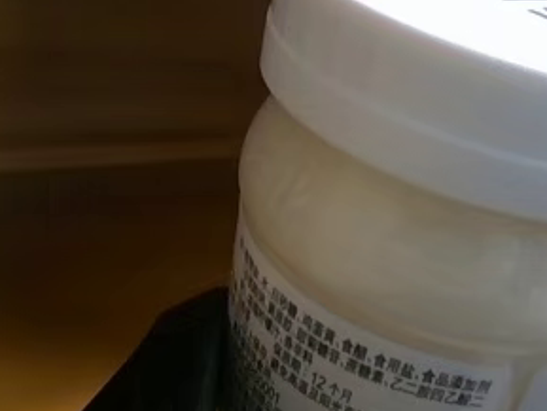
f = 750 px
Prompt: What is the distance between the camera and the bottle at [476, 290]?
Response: Approximately 69 mm

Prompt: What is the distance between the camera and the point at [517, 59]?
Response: Approximately 60 mm

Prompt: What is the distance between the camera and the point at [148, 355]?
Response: Approximately 88 mm

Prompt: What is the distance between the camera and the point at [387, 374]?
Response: Approximately 75 mm

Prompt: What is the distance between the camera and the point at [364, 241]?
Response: Approximately 71 mm

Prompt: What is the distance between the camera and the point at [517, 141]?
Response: Approximately 61 mm

